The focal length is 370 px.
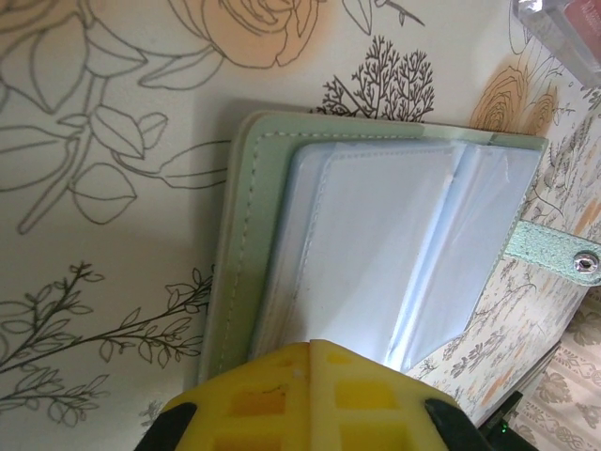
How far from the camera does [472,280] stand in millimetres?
167

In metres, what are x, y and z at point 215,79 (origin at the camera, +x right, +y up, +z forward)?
(-0.015, 0.024, 0.060)

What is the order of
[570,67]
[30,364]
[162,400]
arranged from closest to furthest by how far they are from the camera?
[30,364], [162,400], [570,67]

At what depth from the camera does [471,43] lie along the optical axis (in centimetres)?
10.2

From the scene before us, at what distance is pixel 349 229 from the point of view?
0.088 metres

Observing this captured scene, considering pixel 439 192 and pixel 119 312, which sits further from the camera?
pixel 439 192

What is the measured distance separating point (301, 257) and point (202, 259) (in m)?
0.021

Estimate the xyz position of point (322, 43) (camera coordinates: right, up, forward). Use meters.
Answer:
(0.004, 0.035, 0.070)

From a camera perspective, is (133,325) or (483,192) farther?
(483,192)

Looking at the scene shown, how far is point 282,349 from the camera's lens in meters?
0.085

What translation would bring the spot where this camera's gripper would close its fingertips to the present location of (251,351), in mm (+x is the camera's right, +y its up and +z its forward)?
(-14, 4, -7)

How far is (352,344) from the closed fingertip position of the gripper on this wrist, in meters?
0.026

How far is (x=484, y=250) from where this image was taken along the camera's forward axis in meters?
0.159

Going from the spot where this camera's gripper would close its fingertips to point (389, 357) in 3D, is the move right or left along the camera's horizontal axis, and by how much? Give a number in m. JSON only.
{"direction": "right", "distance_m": 0.032}

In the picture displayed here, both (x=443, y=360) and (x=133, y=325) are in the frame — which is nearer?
(x=133, y=325)

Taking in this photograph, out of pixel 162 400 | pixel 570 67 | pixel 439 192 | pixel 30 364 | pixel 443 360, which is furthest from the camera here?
pixel 443 360

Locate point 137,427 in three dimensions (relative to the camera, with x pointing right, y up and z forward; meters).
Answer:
(-0.037, -0.045, 0.081)

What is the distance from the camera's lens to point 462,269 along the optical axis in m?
0.151

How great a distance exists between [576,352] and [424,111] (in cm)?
78.1

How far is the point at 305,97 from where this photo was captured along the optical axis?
0.073 metres

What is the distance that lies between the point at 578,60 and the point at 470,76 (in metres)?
0.062

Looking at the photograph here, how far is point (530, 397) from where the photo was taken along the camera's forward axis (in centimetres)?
70.4

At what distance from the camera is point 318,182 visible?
75 mm

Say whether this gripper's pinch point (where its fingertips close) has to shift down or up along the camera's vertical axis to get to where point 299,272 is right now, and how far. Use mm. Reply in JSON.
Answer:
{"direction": "up", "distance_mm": 24}

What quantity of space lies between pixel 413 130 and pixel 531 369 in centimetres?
62.6

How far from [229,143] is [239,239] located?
0.018 m

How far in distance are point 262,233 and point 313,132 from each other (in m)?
0.023
